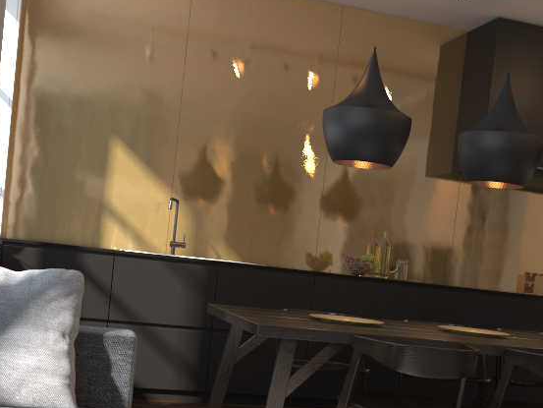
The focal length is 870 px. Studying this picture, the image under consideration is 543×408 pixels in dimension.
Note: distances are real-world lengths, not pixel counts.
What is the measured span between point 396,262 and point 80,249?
240 cm

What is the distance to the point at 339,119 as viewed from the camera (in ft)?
12.8

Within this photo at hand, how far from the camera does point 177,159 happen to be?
238 inches

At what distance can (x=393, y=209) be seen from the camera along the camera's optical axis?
21.1 ft

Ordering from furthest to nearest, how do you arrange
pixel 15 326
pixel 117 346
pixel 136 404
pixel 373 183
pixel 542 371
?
1. pixel 373 183
2. pixel 136 404
3. pixel 542 371
4. pixel 117 346
5. pixel 15 326

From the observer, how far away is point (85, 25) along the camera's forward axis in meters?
5.93

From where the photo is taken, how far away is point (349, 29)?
6.39m

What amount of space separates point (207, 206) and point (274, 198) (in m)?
0.48

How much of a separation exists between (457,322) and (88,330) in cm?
358

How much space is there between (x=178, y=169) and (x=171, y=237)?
46 cm

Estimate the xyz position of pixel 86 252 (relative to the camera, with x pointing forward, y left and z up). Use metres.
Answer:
(5.21, 1.09, -0.29)

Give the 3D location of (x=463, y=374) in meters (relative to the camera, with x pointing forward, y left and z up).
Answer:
(3.24, -0.74, -0.65)

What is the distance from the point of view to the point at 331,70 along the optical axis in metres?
6.35

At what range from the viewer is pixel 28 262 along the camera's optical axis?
16.8ft

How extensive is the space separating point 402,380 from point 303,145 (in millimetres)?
2186

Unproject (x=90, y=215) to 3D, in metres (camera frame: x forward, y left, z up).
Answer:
(5.89, 1.20, -0.09)

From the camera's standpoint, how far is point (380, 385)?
5.62m

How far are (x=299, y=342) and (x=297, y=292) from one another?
12.7 inches

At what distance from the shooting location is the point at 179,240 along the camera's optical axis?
6.03 metres

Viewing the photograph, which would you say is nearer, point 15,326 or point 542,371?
point 15,326

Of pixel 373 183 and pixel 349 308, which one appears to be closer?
pixel 349 308

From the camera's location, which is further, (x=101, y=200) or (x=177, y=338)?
(x=101, y=200)

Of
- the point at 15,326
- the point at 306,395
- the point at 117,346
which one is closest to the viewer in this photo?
the point at 15,326
